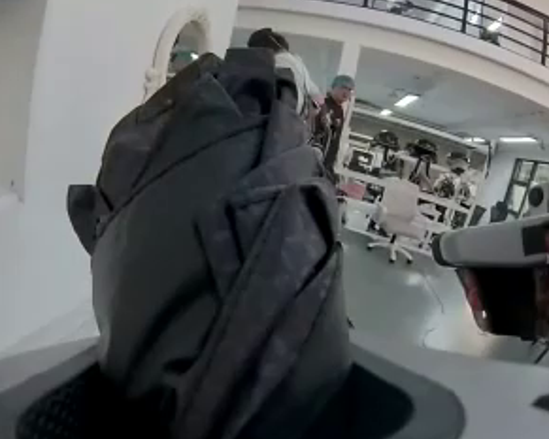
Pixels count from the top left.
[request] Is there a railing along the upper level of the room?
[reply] Yes, there is.
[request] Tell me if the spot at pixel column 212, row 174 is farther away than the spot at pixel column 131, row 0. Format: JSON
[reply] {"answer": false}
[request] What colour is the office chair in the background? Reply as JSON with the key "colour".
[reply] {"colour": "white"}
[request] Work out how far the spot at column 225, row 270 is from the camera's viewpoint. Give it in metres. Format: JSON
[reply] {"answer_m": 0.074}
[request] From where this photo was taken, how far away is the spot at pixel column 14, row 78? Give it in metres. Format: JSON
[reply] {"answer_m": 0.425}
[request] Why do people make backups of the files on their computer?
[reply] So that they can recover their files if the originals are lost or damaged.
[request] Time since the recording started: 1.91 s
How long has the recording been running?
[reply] 1.91 s
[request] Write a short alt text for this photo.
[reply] A large folded dark fabric item fills the foreground, with people and workbenches in a bright room behind it.
